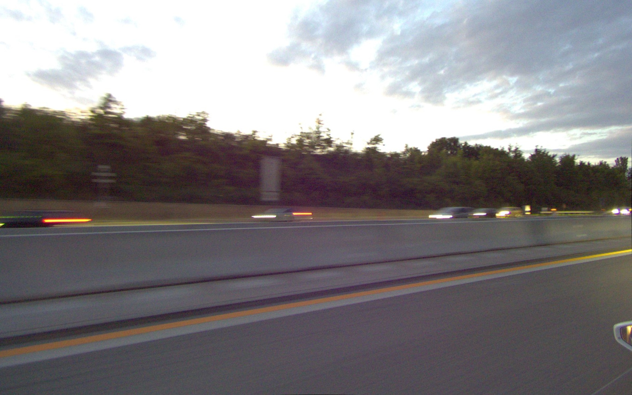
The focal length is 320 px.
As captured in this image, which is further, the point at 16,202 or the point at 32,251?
the point at 16,202

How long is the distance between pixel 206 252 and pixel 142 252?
0.97 m

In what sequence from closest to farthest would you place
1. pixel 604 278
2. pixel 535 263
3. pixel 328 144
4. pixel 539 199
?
pixel 604 278, pixel 535 263, pixel 328 144, pixel 539 199

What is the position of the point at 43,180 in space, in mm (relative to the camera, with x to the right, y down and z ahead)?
(-23409, -1585, 27571)

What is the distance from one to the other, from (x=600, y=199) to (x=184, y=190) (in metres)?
83.1

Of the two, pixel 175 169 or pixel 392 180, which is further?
pixel 392 180

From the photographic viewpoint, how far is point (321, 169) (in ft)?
134

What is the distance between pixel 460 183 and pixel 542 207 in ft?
73.9

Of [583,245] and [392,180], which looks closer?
[583,245]

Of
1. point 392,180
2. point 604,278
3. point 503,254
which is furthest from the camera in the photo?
point 392,180

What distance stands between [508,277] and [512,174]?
209 feet

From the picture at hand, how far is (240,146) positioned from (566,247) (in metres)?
38.2

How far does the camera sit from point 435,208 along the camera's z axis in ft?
164

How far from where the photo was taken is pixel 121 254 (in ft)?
16.0

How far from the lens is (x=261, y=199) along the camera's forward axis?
36.6m

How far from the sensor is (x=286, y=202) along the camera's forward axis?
1495 inches

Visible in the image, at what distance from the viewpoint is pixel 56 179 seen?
27.5 metres

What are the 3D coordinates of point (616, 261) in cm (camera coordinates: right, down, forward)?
(781, 155, 851)

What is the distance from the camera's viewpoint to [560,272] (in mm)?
7069

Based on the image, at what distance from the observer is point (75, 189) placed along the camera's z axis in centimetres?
2903

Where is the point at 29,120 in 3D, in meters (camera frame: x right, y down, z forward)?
(-26.77, -7.06, 30.01)

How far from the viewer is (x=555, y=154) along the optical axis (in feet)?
259

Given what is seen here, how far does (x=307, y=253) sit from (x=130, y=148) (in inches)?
1421
